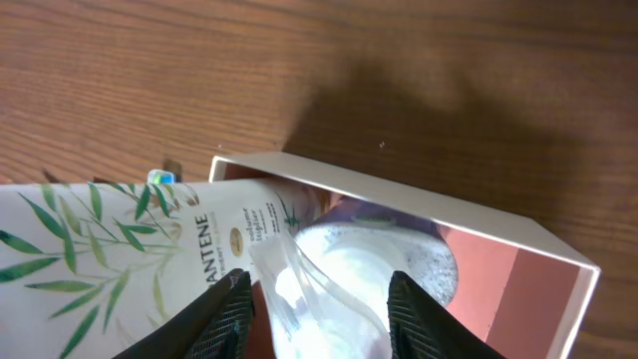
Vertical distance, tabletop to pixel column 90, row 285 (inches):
7
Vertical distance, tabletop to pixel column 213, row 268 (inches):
6
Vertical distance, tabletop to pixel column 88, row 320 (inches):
7
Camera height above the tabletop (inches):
10
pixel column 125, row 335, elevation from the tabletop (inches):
7
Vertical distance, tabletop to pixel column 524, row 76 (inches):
0
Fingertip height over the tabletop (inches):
6
